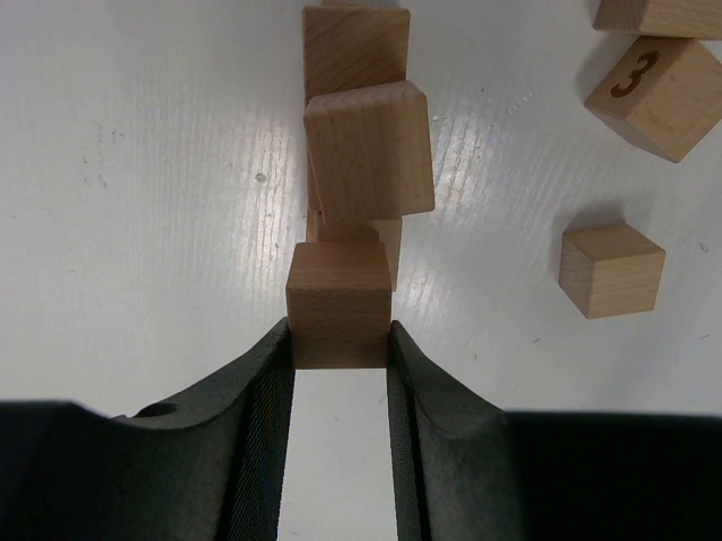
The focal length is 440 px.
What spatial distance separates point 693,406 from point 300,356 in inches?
10.21

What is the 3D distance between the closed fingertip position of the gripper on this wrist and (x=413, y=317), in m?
0.083

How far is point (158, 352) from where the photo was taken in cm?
23.2

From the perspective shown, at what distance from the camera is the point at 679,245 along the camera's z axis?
20.8cm

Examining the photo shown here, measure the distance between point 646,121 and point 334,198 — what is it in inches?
4.55

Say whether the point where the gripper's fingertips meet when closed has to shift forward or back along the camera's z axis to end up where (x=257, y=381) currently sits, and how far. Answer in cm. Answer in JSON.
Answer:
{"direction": "back", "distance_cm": 5.8}

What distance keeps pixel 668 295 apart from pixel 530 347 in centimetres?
7.2

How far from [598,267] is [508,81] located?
8.3 centimetres

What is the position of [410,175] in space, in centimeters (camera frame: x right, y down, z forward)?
(1.3, -2.5, 11.3)

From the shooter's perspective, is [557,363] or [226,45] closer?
[226,45]

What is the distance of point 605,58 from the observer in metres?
0.167

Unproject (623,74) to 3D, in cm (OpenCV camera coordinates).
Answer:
(9.7, -7.3, 16.1)

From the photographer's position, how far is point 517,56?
0.544ft

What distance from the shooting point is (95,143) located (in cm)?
17.8

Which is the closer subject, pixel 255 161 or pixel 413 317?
pixel 255 161

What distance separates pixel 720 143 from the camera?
18.4 cm

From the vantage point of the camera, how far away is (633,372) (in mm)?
248

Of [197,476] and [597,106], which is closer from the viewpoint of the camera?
[197,476]

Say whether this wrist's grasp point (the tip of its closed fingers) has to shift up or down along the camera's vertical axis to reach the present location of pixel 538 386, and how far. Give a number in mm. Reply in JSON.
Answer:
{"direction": "down", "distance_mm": 47}

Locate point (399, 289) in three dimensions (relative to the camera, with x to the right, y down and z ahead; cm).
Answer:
(2.0, 0.8, 21.6)

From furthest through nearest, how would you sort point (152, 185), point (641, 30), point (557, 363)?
1. point (557, 363)
2. point (152, 185)
3. point (641, 30)

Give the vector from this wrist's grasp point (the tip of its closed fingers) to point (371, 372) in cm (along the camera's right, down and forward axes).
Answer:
(1.3, 3.7, 9.3)

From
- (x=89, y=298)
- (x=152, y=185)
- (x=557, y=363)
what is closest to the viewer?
(x=152, y=185)

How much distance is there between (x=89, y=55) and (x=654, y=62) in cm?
20.2

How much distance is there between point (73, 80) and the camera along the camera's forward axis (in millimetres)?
166

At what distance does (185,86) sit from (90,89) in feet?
0.120

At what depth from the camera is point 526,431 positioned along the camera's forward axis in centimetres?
3.3
